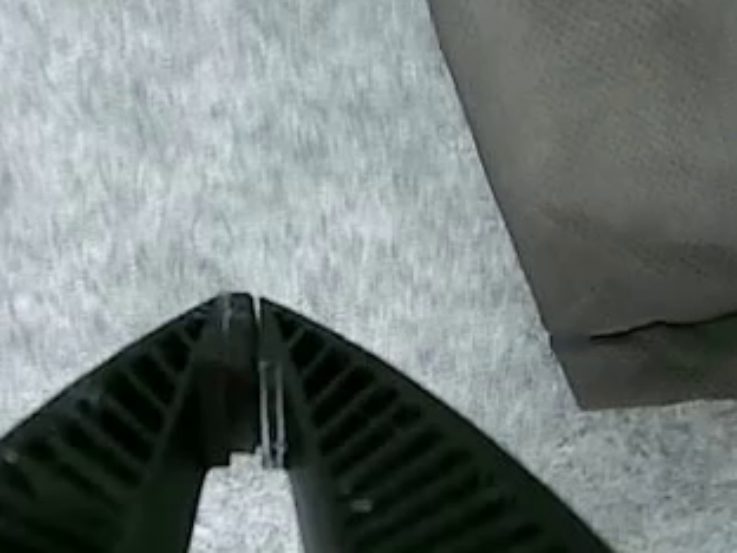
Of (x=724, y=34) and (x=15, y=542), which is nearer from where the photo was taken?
(x=15, y=542)

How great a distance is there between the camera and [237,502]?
25.1cm

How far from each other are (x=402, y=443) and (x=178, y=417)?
2.3 cm

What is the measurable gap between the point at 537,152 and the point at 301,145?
0.047 metres

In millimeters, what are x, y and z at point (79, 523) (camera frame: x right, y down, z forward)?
(-25, 21, 93)

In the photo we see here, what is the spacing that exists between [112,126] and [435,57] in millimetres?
64

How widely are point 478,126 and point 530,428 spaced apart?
0.073 meters

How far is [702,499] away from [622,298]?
2.28 inches

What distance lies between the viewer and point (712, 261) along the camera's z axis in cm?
22.5

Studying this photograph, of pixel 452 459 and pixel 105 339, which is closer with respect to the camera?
pixel 452 459

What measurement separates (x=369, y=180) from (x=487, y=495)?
4.86 inches

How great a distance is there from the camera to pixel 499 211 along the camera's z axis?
8.65 inches

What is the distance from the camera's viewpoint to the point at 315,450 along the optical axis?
4.10 inches

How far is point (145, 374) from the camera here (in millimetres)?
118

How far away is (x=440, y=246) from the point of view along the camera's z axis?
22.3 cm

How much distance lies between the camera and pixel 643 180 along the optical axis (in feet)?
0.714

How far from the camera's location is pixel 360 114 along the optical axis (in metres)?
0.208

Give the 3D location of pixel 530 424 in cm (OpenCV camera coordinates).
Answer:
(3.5, 3.2, 24.5)

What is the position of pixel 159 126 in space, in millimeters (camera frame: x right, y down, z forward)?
(-41, -29, 206)

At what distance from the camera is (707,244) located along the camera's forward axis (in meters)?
0.224

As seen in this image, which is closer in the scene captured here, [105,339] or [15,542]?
[15,542]
